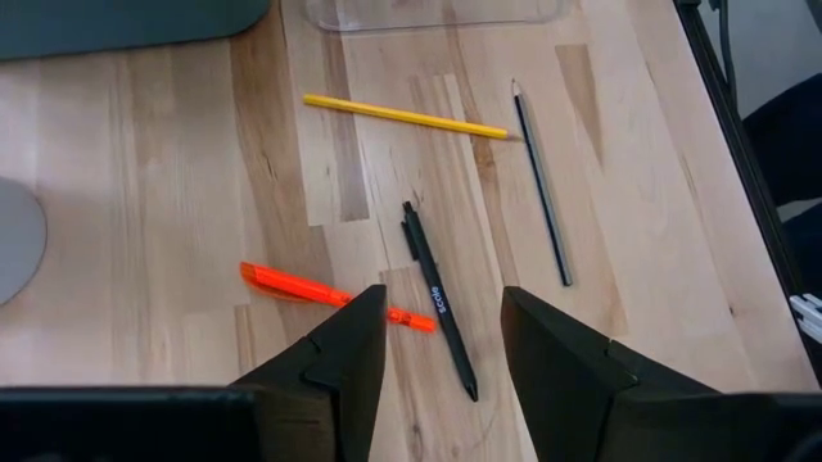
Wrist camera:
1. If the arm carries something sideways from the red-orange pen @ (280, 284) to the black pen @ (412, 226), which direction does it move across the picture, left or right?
Right
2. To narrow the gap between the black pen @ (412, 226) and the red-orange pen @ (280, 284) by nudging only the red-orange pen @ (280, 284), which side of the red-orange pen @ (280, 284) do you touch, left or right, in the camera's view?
Left
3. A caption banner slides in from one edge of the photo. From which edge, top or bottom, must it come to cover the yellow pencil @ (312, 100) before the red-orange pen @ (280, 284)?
Top
